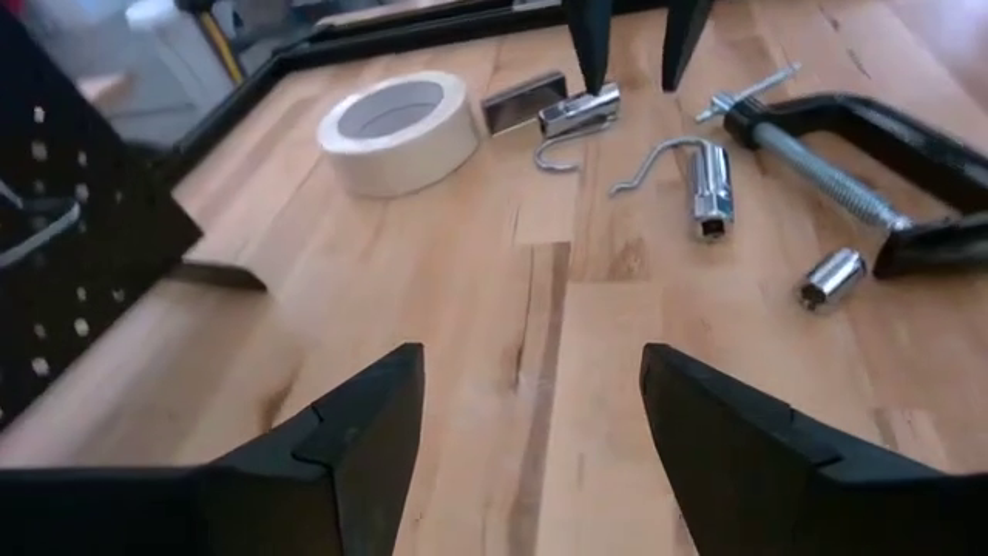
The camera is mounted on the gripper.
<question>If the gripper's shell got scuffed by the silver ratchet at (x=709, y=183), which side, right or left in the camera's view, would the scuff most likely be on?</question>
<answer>right</answer>
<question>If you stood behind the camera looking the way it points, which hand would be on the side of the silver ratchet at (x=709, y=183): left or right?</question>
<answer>right</answer>
